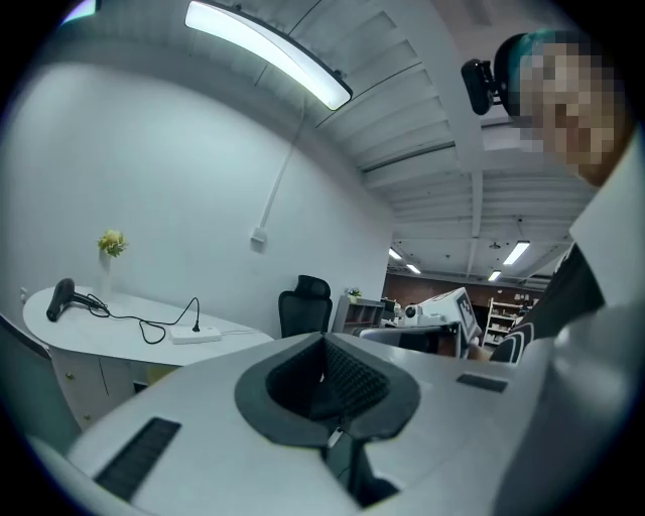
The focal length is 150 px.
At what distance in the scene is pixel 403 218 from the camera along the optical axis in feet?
8.626

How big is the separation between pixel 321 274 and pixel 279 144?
122.7cm

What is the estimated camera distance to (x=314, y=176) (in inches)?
52.49

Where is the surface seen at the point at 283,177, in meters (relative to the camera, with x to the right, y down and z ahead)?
(-0.333, -0.652, 1.133)

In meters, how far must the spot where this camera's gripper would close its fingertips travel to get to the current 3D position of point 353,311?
1.619

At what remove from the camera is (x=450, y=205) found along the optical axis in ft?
6.022

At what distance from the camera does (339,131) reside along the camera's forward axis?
135.9 cm

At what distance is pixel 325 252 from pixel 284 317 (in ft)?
2.318

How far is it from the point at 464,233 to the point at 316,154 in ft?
9.807

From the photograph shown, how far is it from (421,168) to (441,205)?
0.984 m

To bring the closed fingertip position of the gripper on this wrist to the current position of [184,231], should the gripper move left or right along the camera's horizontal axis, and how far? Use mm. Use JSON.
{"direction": "left", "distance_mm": 855}

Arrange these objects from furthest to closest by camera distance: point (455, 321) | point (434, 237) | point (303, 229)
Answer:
1. point (434, 237)
2. point (303, 229)
3. point (455, 321)

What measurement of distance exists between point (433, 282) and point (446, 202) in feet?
11.659

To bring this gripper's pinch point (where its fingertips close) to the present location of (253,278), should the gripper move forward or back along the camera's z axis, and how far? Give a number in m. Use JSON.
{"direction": "forward", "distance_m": 0.917}

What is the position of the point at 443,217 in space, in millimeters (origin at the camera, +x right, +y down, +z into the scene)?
(2031, -691, 2155)

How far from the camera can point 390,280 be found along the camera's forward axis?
198.59 inches

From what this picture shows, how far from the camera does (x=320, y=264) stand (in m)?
1.430

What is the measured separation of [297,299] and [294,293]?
0.055m

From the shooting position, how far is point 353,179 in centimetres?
169.9

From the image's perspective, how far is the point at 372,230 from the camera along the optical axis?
198.7 centimetres

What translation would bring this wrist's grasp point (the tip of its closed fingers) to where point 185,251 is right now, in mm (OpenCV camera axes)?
(-848, -91, 623)

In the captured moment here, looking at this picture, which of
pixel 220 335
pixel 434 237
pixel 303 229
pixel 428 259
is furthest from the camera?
pixel 428 259

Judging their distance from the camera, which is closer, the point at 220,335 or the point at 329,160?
the point at 220,335

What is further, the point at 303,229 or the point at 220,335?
the point at 303,229

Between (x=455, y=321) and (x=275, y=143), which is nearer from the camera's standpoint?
(x=455, y=321)

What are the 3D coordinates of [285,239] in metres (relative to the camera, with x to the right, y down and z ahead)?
(-0.310, -0.146, 1.182)

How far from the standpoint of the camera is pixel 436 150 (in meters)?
1.159
